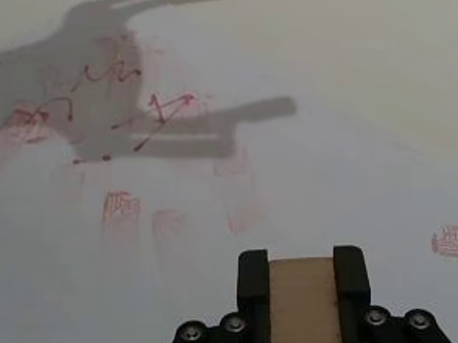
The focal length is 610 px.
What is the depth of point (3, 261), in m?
0.208
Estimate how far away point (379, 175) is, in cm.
21.7
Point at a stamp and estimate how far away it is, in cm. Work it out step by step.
Pixel: (306, 329)
Edges: (271, 328), (338, 324)
Size in the image = sqrt((338 - 271)**2 + (328 - 324)**2) = 67 px
True size ~ 1.6 cm
Depth = focal length * true size / size in the image = 610 * 1.6 / 67 = 14.6 cm
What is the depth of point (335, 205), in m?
0.211
